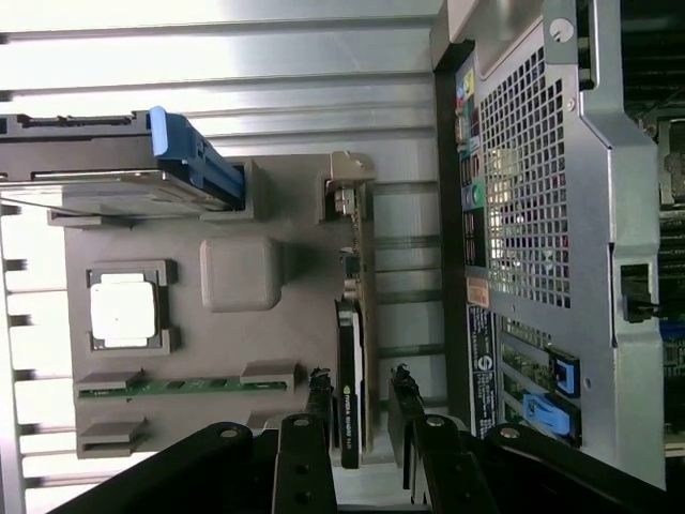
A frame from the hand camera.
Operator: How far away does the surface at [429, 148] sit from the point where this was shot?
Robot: 30.4 centimeters.
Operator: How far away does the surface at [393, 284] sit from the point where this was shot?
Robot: 30.8 centimeters.
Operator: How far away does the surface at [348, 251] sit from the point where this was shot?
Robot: 26.1 centimeters.
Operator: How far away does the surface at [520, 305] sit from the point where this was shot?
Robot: 21.1 centimeters.
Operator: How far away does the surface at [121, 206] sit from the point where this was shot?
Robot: 22.1 centimeters.
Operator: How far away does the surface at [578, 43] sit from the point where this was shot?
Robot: 15.5 centimeters.
